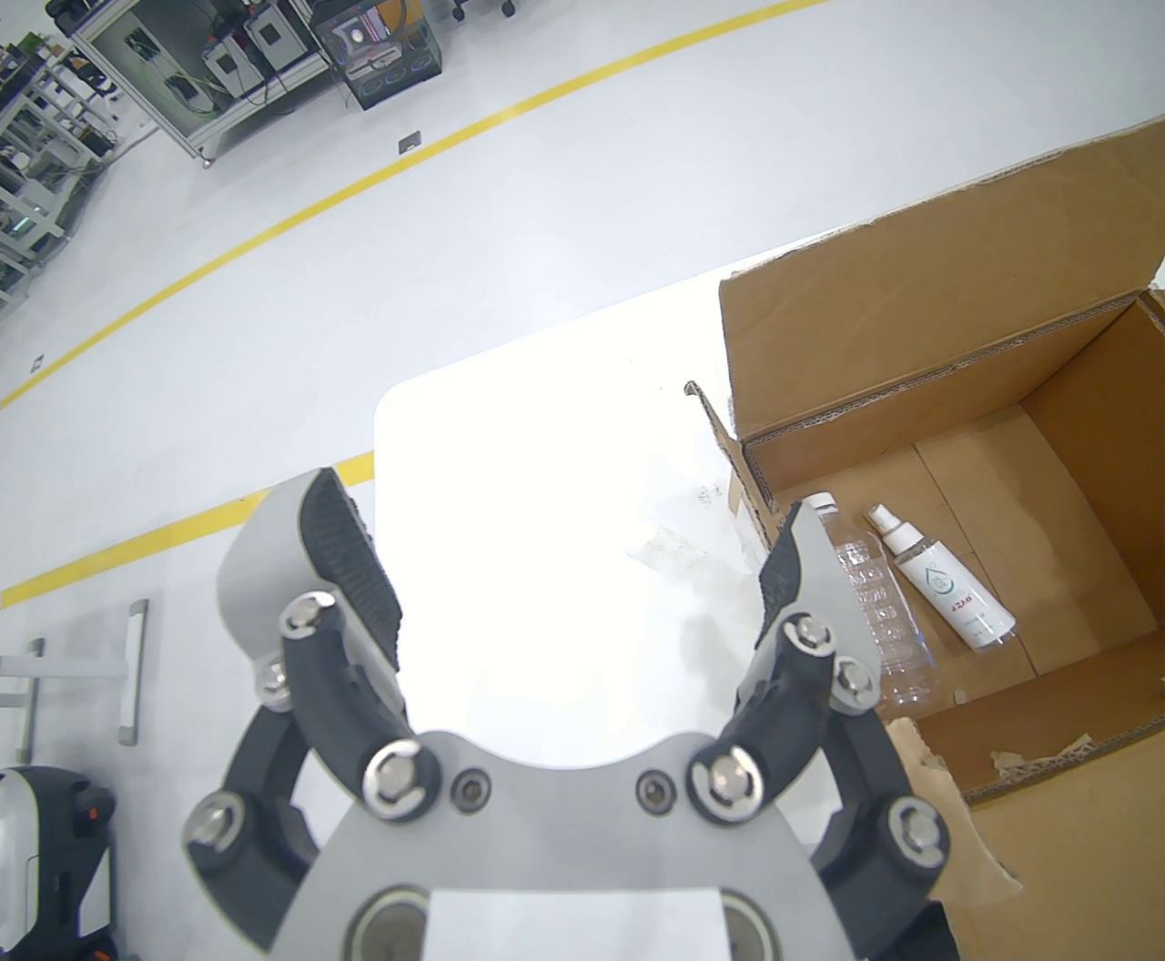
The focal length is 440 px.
<question>Figure out whether the bottle near <932, 569> or the cardboard box near <960, 359> is nearer the camera.</question>
<answer>The cardboard box</answer>
